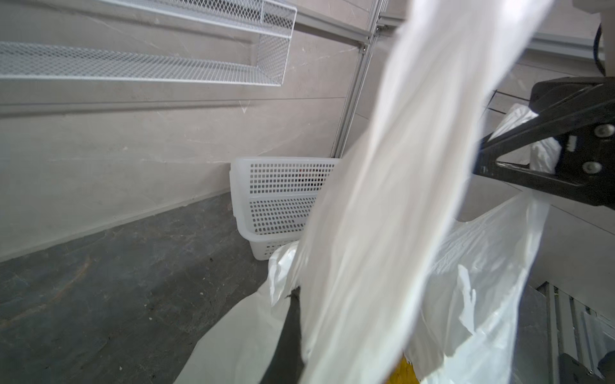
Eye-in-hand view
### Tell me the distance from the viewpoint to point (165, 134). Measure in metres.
0.444 metres

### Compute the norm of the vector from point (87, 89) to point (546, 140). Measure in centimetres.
55.4 centimetres

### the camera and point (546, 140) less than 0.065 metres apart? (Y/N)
N

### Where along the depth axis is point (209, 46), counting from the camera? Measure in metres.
0.425 metres

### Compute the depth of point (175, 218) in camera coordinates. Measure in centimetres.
48.1 centimetres

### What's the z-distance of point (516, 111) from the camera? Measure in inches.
5.6 inches

